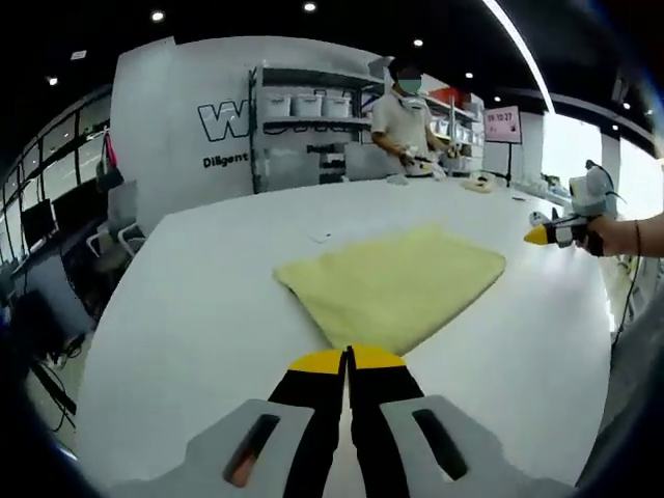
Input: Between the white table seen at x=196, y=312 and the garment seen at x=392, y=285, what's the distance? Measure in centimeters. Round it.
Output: About 27 cm apart.
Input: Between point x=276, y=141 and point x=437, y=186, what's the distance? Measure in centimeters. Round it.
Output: About 198 cm apart.
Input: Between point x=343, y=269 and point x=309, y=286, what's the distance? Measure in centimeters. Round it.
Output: About 7 cm apart.
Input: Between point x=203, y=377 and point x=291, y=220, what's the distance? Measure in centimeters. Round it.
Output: About 45 cm apart.
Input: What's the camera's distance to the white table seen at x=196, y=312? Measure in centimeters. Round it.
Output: That's 24 cm.
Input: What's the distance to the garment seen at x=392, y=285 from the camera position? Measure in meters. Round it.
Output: The garment seen at x=392, y=285 sits about 0.29 m away.
